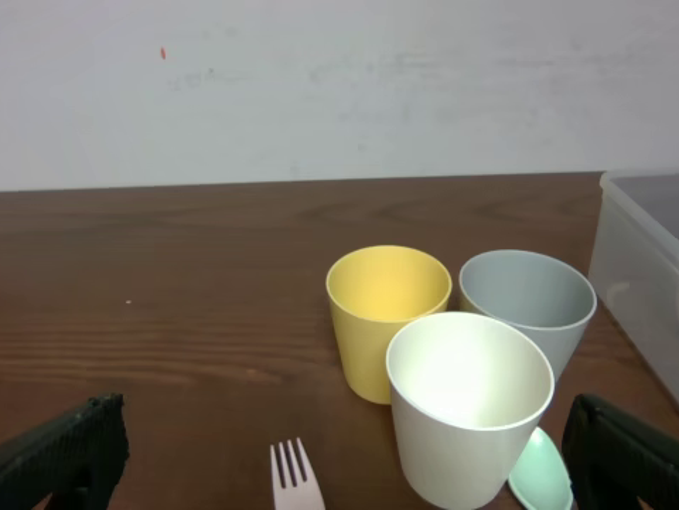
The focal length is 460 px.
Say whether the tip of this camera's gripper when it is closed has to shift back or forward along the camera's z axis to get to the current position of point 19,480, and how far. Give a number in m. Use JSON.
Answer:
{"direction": "back", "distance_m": 0.026}

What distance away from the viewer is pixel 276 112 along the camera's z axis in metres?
0.556

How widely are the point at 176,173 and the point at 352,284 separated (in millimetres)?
396

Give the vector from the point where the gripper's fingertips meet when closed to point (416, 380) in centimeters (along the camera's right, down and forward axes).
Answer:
(4.5, 3.6, 16.1)

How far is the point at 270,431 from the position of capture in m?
0.287

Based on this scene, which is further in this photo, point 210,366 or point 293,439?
point 210,366

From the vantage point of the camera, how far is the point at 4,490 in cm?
6.7

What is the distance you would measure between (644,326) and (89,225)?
0.549 meters

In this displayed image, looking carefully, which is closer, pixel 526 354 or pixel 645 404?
pixel 526 354

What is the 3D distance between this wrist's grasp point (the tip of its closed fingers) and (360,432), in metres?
0.204

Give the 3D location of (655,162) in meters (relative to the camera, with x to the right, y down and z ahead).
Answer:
(0.405, -0.119, 0.587)

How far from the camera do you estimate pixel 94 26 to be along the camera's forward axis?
0.504 meters

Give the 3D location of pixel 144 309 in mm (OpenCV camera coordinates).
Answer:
(-168, 47, 394)

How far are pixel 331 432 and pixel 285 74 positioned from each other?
1.335ft

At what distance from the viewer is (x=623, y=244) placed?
328 millimetres

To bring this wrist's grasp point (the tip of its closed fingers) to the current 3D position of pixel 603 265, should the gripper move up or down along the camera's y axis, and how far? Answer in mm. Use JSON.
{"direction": "up", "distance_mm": 26}

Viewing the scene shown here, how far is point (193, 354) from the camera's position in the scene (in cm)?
34.5

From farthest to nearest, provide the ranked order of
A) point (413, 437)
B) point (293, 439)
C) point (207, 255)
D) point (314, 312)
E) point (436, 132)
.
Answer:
point (436, 132) > point (207, 255) > point (314, 312) > point (293, 439) > point (413, 437)

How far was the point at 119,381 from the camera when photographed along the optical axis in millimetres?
326

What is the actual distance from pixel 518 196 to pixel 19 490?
1.834ft

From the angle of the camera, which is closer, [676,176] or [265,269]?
[676,176]

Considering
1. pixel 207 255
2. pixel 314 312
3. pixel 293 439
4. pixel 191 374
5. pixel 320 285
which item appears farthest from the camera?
pixel 207 255

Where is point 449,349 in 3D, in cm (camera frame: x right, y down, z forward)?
(6.0, 5.2, 25.2)

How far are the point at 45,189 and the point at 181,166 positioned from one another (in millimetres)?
196

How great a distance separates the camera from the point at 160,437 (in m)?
0.286

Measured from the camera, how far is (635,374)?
31.4cm

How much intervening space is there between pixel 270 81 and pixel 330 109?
3.01 inches
